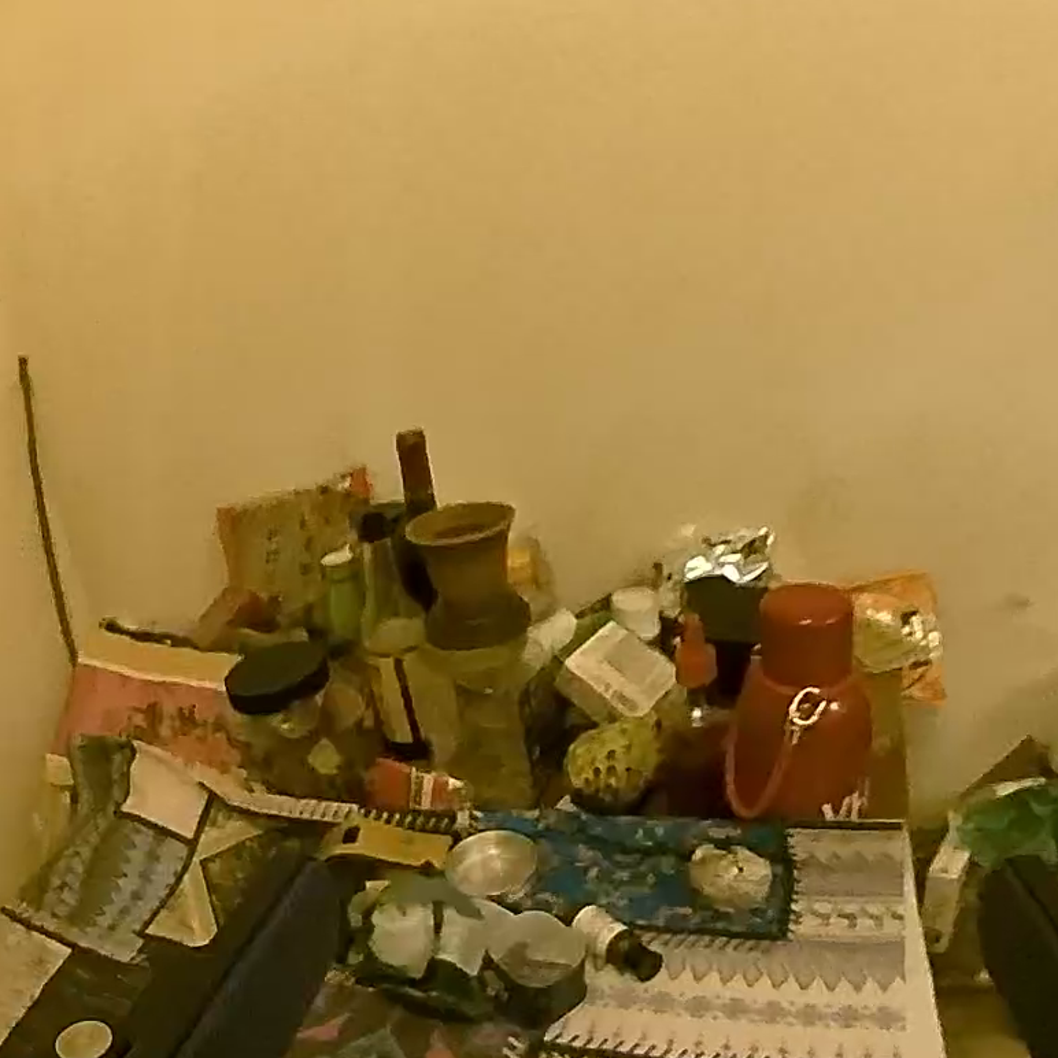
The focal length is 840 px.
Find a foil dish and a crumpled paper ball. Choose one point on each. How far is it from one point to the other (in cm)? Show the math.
Foil dish: pixel (492, 865), depth: about 58.6 cm
Crumpled paper ball: pixel (732, 875), depth: about 53.4 cm
Difference in the image plane: about 16.7 cm
Depth difference = 58.6 - 53.4 = 5.2 cm
Distance = sqrt(difference in the image plane^2 + depth difference^2) = sqrt(16.7^2 + 5.2^2) = 17.5 cm
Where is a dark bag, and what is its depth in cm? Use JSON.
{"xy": [465, 947], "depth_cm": 49.3}
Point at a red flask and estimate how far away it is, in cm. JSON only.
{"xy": [801, 707], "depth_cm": 53.3}
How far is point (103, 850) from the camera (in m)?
0.606
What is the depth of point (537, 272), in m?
0.749
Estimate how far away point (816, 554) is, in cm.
83.7
